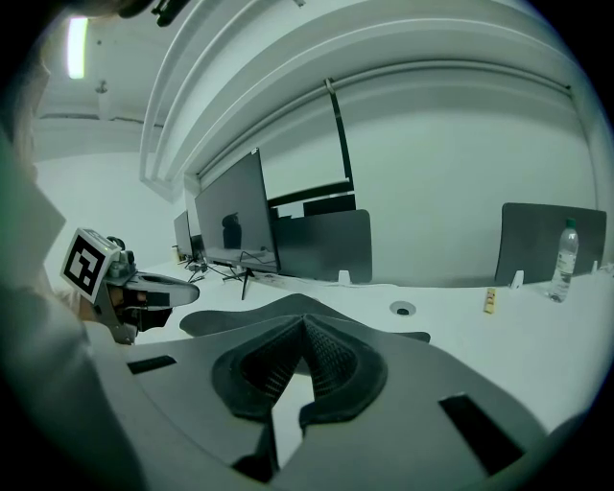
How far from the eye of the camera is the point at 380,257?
0.66 meters

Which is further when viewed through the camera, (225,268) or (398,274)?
(225,268)

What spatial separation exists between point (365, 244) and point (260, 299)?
38.7cm

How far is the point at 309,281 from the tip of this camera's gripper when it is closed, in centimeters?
46.5

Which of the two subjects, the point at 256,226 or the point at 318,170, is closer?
the point at 256,226

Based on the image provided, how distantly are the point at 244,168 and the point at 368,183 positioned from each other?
1.772ft

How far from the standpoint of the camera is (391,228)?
612 millimetres

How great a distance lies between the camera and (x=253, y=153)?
0.36m

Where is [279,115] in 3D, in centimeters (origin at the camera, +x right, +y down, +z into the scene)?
(-17.2, -85.5, 78.3)

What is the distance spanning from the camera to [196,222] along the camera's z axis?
58.98 inches

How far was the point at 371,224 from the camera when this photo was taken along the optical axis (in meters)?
0.66

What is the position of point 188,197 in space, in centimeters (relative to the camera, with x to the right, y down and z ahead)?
(-138.2, -54.7, 141.1)

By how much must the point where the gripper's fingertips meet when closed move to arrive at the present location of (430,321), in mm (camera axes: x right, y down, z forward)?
(284, 121, 134)

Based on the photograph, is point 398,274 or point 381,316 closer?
point 381,316

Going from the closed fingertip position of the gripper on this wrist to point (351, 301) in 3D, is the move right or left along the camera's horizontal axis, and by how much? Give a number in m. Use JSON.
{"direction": "right", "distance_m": 0.138}

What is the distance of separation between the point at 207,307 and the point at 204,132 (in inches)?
59.30

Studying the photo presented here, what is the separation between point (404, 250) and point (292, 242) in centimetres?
51.1

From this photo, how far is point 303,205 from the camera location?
84.0 cm

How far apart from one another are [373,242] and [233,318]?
65.1 centimetres

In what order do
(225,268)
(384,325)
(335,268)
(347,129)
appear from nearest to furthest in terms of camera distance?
(384,325) < (335,268) < (347,129) < (225,268)

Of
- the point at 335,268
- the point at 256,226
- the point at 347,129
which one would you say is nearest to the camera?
the point at 256,226

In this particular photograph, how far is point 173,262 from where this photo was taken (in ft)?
4.33

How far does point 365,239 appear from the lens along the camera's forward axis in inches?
16.60

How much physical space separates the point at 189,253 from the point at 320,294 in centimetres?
116.7

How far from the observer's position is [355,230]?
1.411 ft

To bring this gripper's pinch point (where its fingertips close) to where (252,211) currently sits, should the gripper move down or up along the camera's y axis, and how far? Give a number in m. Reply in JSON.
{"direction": "up", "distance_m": 0.150}

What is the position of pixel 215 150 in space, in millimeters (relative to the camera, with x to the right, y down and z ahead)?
(-845, -876, 1103)
